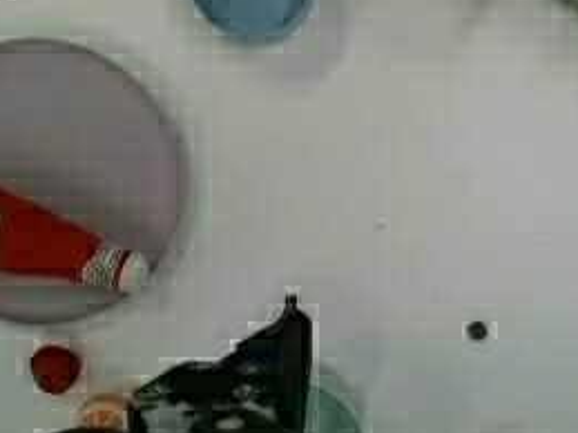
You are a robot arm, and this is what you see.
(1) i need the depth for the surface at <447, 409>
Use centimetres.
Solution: 58.9 cm
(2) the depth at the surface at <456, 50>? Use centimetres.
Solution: 57.4 cm
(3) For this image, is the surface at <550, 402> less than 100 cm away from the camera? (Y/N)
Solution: Y
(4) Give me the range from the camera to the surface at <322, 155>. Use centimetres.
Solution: 59.3 cm
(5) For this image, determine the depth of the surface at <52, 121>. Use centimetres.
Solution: 58.1 cm
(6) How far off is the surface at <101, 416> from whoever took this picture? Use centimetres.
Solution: 58.1 cm
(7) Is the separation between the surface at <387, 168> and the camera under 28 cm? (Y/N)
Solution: N
